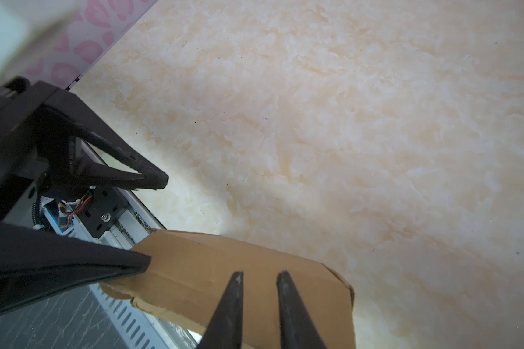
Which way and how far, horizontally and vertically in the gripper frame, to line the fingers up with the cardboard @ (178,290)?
4.7 cm to the left, then 2.5 cm down

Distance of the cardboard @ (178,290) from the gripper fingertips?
around 5.5 cm

